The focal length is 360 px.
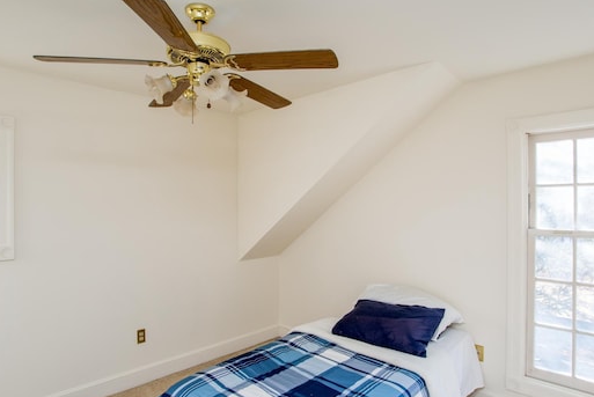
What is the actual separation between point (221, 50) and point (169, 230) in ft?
6.38

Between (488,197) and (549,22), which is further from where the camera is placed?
(488,197)

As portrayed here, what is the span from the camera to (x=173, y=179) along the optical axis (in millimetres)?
3027

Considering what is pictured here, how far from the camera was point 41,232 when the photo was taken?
2.38 meters

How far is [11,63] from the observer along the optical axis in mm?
2207

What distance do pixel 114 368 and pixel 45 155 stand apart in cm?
162

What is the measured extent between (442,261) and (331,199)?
107 cm

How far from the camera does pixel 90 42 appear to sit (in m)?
1.93

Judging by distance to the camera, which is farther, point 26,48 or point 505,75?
point 505,75

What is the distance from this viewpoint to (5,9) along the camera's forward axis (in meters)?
1.65

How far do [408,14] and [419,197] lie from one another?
1419 millimetres

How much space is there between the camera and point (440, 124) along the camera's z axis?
264 cm

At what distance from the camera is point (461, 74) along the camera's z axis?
2380mm

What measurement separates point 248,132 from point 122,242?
1473mm

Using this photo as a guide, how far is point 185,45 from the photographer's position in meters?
1.26

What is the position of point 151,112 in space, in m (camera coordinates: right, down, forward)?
(-1.16, -0.68, 2.88)

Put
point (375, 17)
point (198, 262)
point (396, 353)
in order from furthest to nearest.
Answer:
1. point (198, 262)
2. point (396, 353)
3. point (375, 17)

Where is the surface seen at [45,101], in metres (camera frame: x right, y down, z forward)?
(-1.66, -0.64, 2.40)

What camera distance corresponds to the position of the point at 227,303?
340cm

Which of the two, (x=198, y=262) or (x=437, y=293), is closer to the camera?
(x=437, y=293)

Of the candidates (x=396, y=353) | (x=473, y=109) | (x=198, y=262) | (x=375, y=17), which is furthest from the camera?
(x=198, y=262)

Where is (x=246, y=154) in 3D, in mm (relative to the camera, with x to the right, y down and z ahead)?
(-484, -417, 3438)

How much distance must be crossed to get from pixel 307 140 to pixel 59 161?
1768 millimetres
